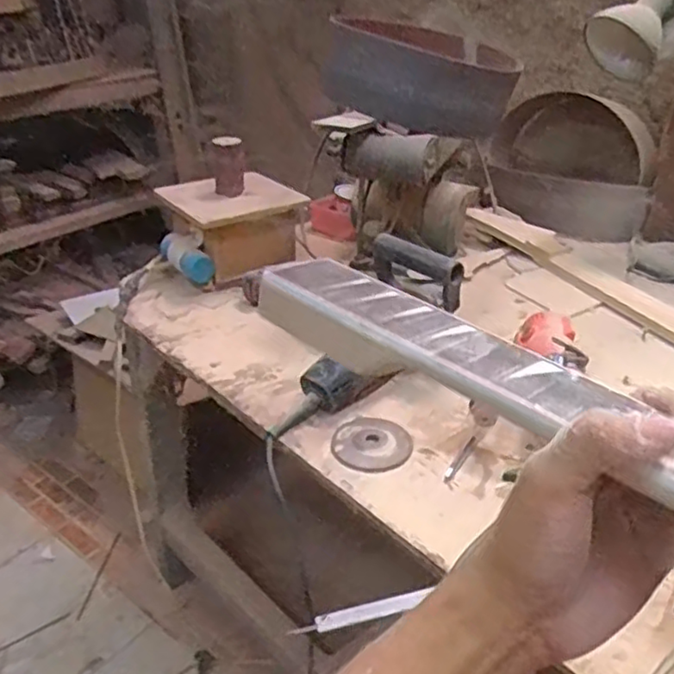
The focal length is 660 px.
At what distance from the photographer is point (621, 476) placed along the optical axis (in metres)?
0.271

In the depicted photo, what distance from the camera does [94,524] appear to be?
5.194 ft

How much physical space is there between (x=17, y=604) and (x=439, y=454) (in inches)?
43.24

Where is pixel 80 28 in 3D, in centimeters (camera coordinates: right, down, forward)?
(-65.3, -78.5, 167.8)

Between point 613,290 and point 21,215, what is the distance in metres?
1.549

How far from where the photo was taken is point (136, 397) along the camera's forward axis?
118.0cm

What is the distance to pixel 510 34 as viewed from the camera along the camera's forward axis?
1354mm

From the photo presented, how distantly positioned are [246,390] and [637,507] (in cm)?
55.8

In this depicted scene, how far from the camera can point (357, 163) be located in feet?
3.009

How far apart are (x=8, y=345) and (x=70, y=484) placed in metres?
0.453

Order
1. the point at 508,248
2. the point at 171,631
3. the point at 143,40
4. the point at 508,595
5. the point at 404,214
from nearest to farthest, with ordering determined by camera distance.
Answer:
the point at 508,595
the point at 404,214
the point at 508,248
the point at 171,631
the point at 143,40

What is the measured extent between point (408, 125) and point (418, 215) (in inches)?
8.41

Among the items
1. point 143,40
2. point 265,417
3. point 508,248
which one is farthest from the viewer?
point 143,40

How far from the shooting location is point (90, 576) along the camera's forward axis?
4.681ft

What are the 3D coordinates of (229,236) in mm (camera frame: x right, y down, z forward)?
(-168, -157, 1031)

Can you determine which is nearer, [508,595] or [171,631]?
[508,595]

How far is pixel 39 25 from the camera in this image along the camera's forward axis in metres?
1.627

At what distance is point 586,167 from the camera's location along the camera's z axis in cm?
136.0

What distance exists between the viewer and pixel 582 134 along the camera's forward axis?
52.17 inches

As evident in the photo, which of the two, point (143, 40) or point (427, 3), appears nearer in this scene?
point (427, 3)

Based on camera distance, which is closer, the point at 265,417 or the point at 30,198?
the point at 265,417

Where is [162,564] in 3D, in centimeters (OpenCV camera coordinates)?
(-35.9, 46.7, 135.5)

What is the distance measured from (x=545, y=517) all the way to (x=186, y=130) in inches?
76.61
